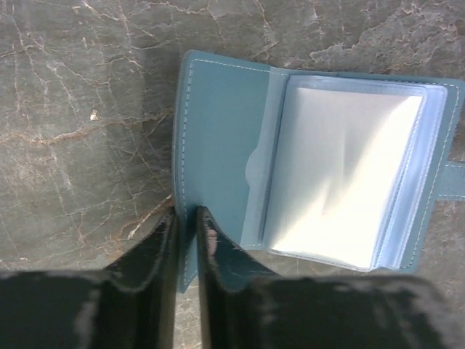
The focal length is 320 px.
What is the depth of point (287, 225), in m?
0.17
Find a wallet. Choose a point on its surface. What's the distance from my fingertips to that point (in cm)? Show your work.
Where the fingertips would meet: pixel (186, 214), depth ≈ 14.9 cm
Wallet: pixel (311, 149), depth ≈ 16.1 cm
Forward = object depth - fingertip depth = 16.1 - 14.9 = 1.2 cm
Right of the fingertips ≈ 6.4 cm
Down from the fingertips ≈ -3.2 cm
Total distance = sqrt(forward^2 + right^2 + down^2) = sqrt(1.2^2 + 6.4^2 + (-3.2)^2) = 7.3 cm
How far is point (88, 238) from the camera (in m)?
0.17
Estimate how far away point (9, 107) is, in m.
0.14
